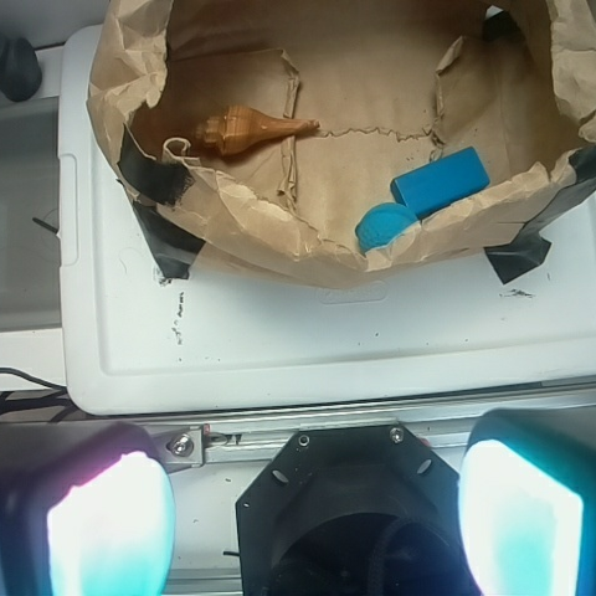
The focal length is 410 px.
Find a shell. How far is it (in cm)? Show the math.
Position in the image: (247, 128)
Endpoints: (246, 106), (258, 144)
Apparent size = √((258 - 246)² + (144 - 106)²) = 40 px
Actual size ≈ 2.5 cm
Depth = focal length · actual size / apparent size = 410 · 2.5 / 40 = 25.6 cm
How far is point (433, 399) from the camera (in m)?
0.28
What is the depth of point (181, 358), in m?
0.28
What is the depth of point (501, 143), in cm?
28.7
